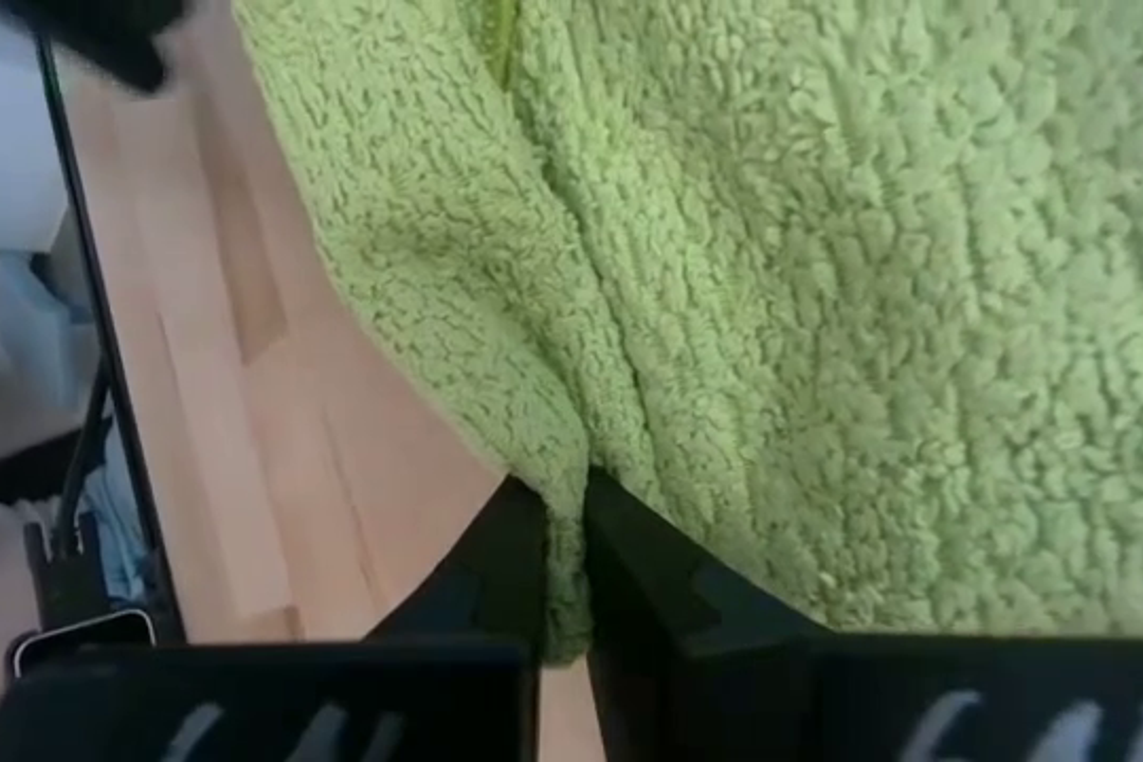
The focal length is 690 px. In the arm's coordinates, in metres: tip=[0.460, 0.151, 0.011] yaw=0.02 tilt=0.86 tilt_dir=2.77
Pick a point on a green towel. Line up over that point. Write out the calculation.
Green towel: at (553, 458)
Where the gripper would land: (604, 489)
Error right in the picture: about 0.005 m (measured in the arm's xy plane; from this camera angle, the point appears left of the landing spot)
Error up in the picture: about 0.008 m
Picture right, in the arm's axes = (cos(yaw), sin(yaw)) = (cos(0.02), sin(0.02)) = (1.000, 0.020)
Picture up, in the arm's axes = (-sin(yaw), cos(yaw)) = (-0.020, 1.000)
Move = error right * picture right + error up * picture up = 0.005 * (1.000, 0.020) + 0.008 * (-0.020, 1.000) = (0.005, 0.008) m
Target = tip + move = (0.460, 0.151) + (0.005, 0.008) = (0.465, 0.159) m
Length of the move = sqrt(0.005^2 + 0.008^2) = 0.009 m
Lined up to begin with (within 0.02 m)? 0.009 < 0.02, so yes
